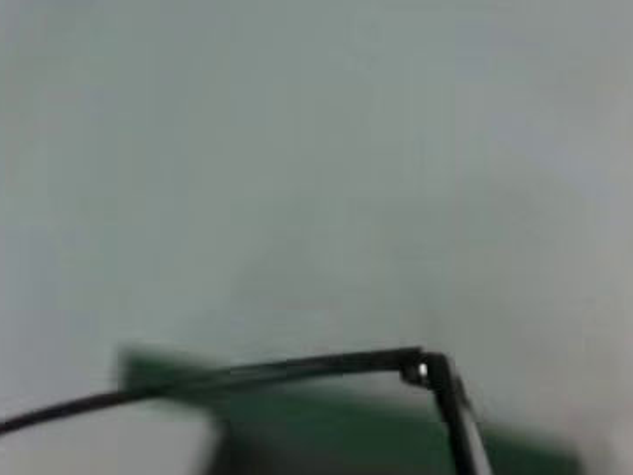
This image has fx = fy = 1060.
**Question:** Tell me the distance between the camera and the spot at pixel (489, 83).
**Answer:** The camera depth at the spot at pixel (489, 83) is 47.3 centimetres.

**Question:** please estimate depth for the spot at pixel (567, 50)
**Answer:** The photo places the spot at pixel (567, 50) at a depth of 45.8 centimetres.

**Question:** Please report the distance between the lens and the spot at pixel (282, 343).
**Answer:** Seen from the camera, the spot at pixel (282, 343) lies at a depth of 47.4 centimetres.

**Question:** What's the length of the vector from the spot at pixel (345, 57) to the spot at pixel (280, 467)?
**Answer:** distance from the spot at pixel (345, 57) to the spot at pixel (280, 467) is roughly 21.0 centimetres

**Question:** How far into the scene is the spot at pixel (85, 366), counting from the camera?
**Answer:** The spot at pixel (85, 366) is at a depth of 54.2 centimetres.

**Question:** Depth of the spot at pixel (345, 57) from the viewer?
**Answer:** From the lens, the spot at pixel (345, 57) is about 53.5 centimetres away.

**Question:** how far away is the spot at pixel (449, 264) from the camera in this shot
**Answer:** The camera depth at the spot at pixel (449, 264) is 44.1 centimetres.

